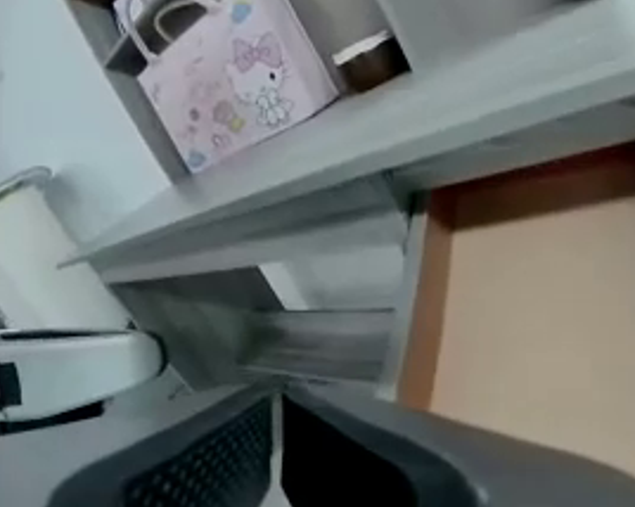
Locate the drawer and estimate the distance from the camera (centimetres). Answer "skip" if you can't see it. <574, 306>, 20.6 cm
Quick check: how far is pixel <245, 240> from pixel <373, 150>? 19.2 cm.
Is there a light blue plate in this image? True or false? False.
